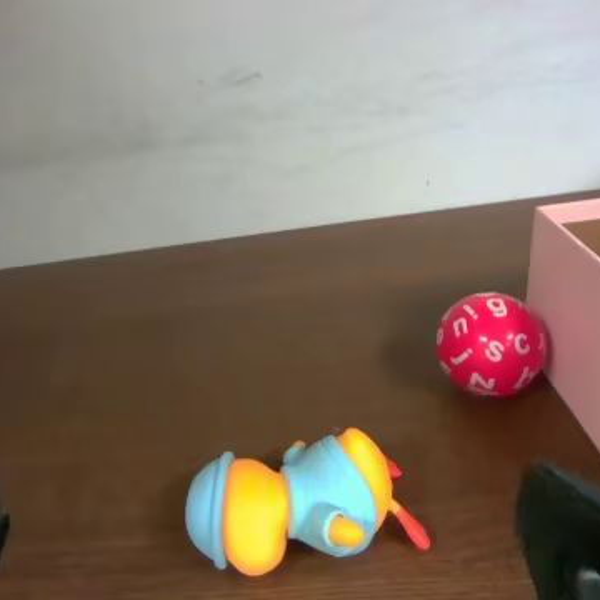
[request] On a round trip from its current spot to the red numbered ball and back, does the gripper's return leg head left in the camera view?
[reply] yes
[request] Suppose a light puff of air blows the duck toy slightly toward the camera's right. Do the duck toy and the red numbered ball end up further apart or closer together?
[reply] closer together
